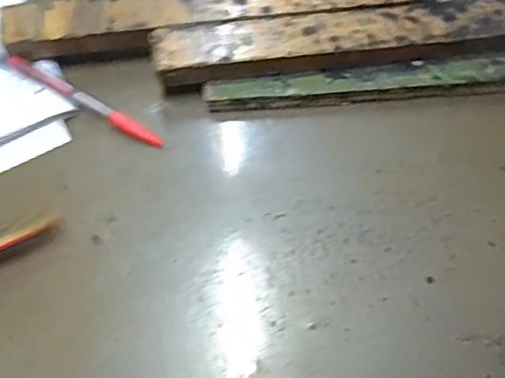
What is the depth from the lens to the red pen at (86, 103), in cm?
44.2
